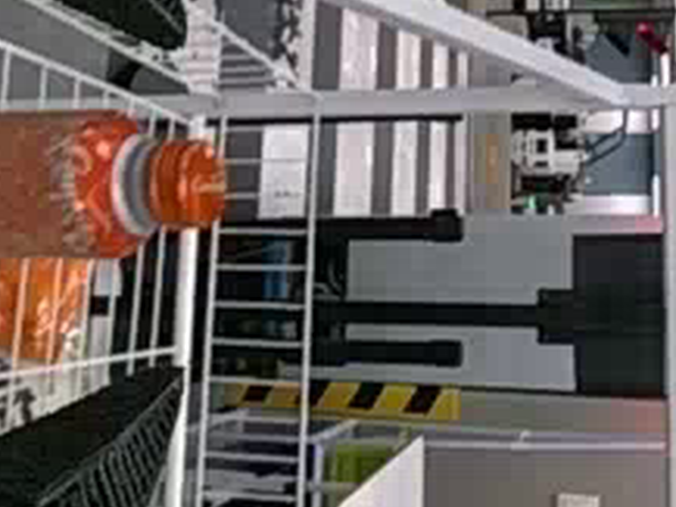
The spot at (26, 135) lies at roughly 0.29 m from the camera.
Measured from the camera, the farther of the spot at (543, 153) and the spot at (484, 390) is the spot at (543, 153).
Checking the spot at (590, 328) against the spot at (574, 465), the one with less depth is the spot at (590, 328).
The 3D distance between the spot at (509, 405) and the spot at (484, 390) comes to 0.09 m.
